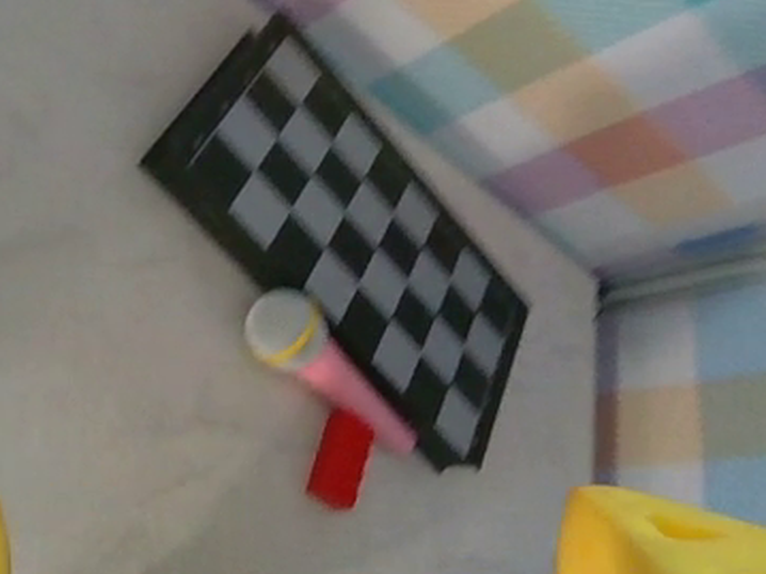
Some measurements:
vertically in the picture, does the red block at pixel 342,455 go down or up to reach the checkerboard at pixel 353,235?
Up.
Does the red block at pixel 342,455 have a width above 3 in? (yes/no)
No.
Up or down in the image: which way must the red block at pixel 342,455 move to reach the pink toy microphone?
Up.
